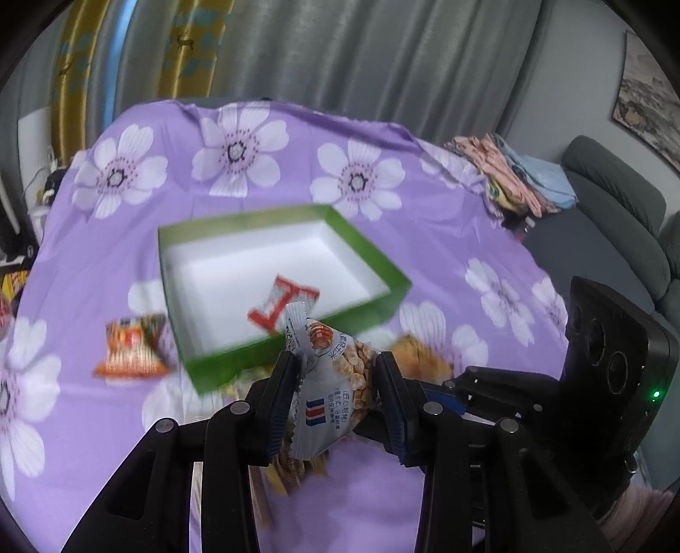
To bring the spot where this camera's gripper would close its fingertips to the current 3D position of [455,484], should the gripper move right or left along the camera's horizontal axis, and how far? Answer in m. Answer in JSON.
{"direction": "right", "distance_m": 0.030}

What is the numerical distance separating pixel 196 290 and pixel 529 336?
61.3cm

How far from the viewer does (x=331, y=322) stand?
0.258 meters

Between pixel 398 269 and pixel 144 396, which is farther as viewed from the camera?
pixel 398 269

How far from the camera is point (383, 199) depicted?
621mm

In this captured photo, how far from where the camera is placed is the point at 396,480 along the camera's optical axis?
0.200m

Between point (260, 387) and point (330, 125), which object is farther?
point (330, 125)

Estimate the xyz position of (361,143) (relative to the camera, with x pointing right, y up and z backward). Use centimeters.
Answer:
(5.9, 36.1, -57.3)

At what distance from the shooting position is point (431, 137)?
3.526 ft

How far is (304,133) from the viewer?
1.708ft

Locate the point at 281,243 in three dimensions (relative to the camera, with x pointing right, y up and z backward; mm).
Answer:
(-91, 76, -413)

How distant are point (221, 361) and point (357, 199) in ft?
1.696

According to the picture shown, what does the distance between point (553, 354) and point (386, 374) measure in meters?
0.583

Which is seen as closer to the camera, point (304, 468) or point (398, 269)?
point (304, 468)

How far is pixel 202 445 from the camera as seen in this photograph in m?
0.064

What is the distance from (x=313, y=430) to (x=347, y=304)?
266mm

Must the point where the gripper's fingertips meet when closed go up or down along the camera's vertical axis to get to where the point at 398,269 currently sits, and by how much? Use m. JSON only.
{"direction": "up", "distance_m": 0.061}

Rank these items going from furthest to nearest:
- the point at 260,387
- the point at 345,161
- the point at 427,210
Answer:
the point at 427,210
the point at 345,161
the point at 260,387

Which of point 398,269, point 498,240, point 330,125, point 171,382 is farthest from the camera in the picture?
point 498,240

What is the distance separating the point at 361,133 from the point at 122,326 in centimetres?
60.5

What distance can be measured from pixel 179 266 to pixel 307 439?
0.322m

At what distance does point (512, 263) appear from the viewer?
68.5 centimetres

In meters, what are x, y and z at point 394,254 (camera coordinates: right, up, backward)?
(0.107, 0.068, -0.485)

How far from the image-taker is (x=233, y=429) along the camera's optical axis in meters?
0.068

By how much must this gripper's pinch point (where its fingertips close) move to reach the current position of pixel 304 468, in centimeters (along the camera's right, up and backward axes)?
(-2.6, -10.6, -4.0)

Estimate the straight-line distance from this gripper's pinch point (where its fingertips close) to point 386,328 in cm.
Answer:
22.9

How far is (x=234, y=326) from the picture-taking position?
28.7cm
